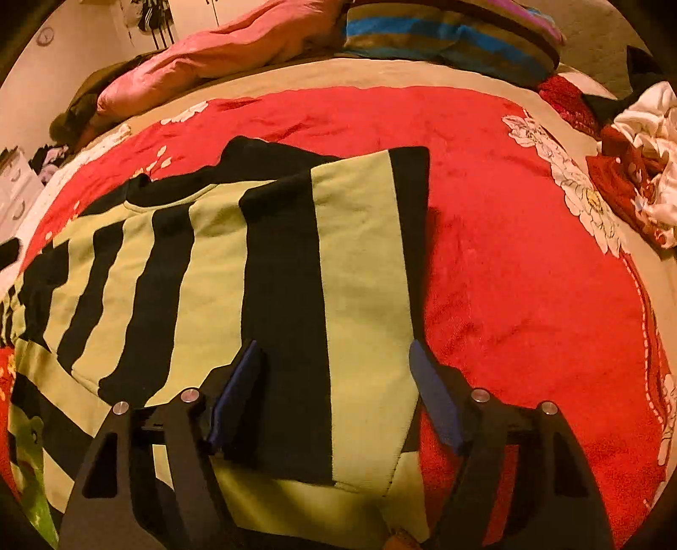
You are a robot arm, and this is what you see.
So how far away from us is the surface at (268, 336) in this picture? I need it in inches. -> 4.5 in
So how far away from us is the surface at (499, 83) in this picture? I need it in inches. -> 15.6 in
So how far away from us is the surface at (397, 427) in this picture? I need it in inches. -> 3.5 in
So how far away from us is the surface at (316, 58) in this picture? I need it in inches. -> 20.1 in
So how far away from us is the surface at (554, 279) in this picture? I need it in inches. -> 4.7 in
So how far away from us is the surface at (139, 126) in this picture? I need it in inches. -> 16.7 in
